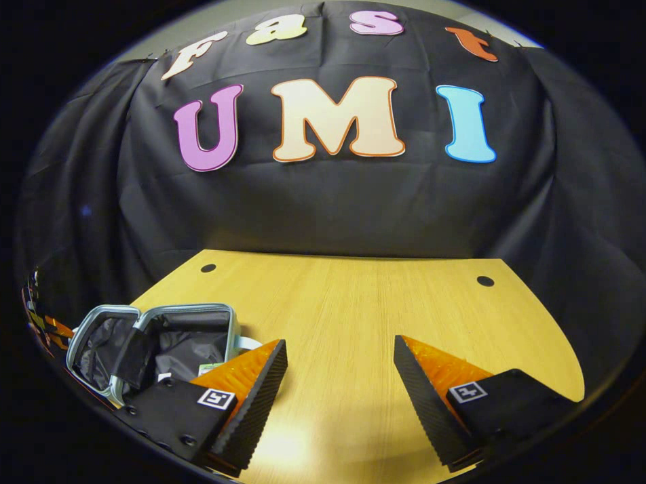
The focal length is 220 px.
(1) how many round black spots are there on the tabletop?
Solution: two
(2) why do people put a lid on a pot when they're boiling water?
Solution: it keeps the heat in so the water boils faster.
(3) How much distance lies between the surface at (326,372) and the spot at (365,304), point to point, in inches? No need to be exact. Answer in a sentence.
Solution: The vector from the surface at (326,372) to the spot at (365,304) has a length of 9 inches.
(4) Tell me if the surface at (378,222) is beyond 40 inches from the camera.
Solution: No
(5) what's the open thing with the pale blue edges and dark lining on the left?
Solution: an open zip-up case
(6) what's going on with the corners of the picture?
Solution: they're dark because the fisheye lens leaves a black border around the view.
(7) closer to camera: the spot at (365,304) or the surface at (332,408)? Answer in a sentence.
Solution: Of the two, the spot at (365,304) and the surface at (332,408), the one nearest the camera is the surface at (332,408).
